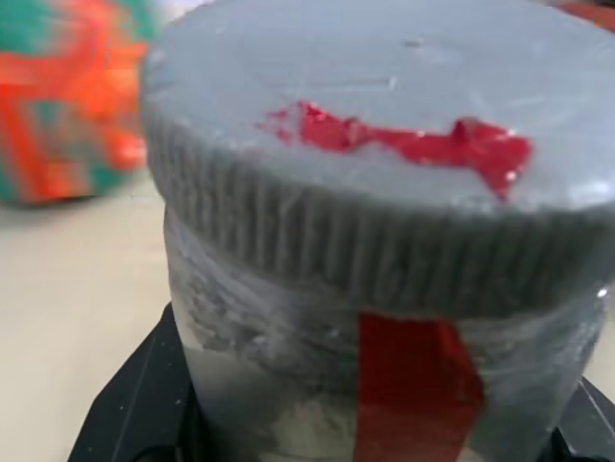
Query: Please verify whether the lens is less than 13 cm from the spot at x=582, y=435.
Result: Yep.
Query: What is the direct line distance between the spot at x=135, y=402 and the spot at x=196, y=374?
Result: About 0.9 cm, straight-line.
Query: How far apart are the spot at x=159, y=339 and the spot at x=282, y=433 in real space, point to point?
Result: About 2.5 cm.
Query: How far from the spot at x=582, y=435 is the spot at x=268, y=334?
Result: Around 4.0 cm, point to point.
